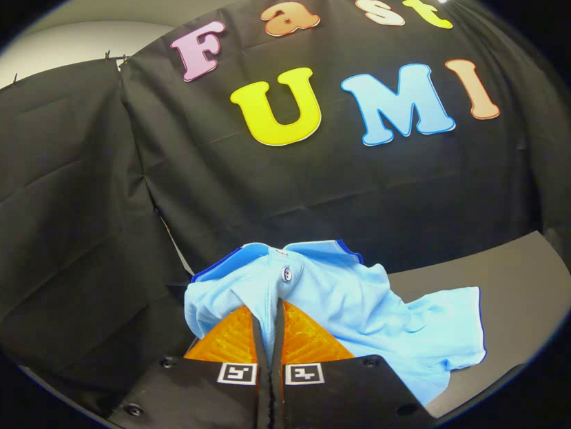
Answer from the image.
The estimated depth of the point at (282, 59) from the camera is 27 inches.
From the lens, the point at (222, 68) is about 28 inches away.
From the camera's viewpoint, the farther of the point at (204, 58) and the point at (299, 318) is the point at (204, 58).
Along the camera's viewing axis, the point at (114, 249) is 27 inches out.
